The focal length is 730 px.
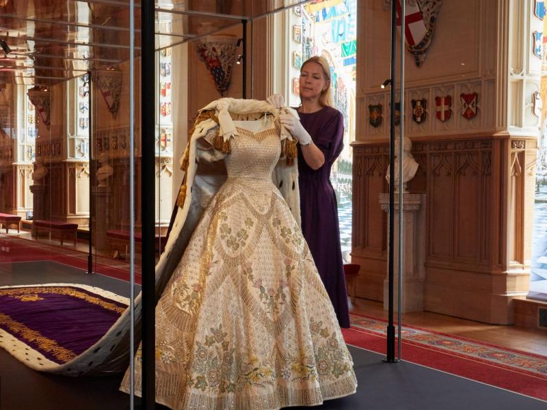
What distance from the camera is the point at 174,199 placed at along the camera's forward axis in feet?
9.57

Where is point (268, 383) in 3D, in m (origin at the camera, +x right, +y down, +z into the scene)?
(-0.02, 0.75, 3.08)

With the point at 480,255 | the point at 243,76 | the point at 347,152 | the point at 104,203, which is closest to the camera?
the point at 104,203

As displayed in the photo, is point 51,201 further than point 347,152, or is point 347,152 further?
point 347,152

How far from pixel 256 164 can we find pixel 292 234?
0.38 meters

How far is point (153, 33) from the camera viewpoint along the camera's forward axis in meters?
2.14

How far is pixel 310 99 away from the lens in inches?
146

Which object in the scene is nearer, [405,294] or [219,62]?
[219,62]

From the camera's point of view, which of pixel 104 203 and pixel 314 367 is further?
pixel 314 367

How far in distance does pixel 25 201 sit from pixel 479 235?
13.6ft

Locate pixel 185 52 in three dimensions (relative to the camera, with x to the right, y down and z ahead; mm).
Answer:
(-347, -602, 2898)

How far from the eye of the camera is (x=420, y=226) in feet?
20.5

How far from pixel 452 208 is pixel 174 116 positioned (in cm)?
376

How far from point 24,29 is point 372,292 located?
9.50ft

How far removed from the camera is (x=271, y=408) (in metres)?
3.07

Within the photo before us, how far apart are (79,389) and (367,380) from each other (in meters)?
1.75

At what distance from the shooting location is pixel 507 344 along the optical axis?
199 inches

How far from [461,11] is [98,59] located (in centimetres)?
432

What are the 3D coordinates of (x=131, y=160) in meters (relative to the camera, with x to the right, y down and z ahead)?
(-0.44, -0.14, 2.28)

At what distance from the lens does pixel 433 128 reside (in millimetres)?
6184

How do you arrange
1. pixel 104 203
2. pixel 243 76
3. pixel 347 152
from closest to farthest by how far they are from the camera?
pixel 104 203
pixel 243 76
pixel 347 152

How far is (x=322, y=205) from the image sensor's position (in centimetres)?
382

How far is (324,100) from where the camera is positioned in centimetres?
378
